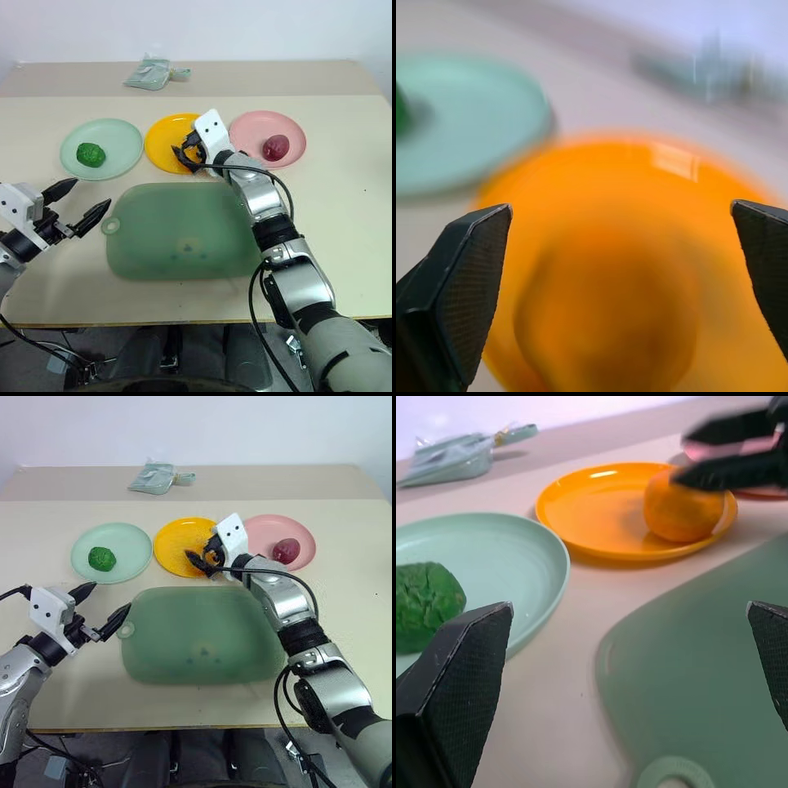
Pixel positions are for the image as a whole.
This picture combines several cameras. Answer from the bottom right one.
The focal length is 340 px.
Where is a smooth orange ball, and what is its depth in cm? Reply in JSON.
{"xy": [681, 507], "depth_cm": 27.4}
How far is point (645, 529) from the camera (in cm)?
32.6
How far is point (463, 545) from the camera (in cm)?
31.1
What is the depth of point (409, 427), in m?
0.53
